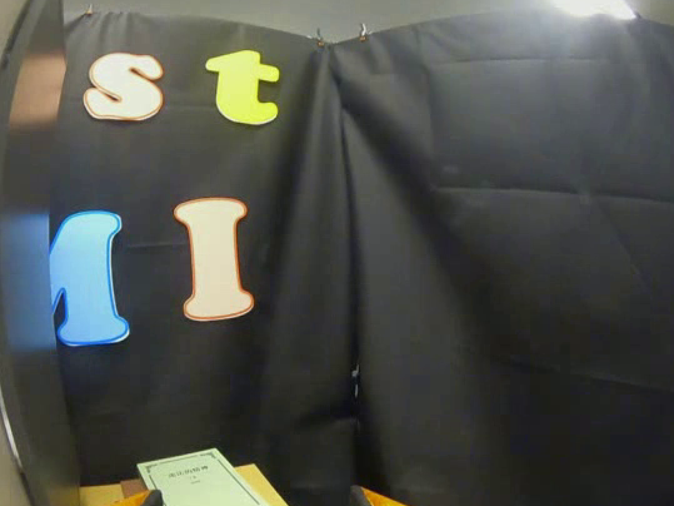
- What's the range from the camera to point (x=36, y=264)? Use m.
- 0.386 m.
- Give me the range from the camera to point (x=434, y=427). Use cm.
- 79.5 cm.
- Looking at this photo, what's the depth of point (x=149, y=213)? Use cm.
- 75.5 cm.
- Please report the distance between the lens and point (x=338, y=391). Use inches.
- 34.3 in.
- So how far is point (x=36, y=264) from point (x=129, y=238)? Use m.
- 0.343 m.
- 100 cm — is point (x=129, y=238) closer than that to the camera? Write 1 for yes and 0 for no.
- 1
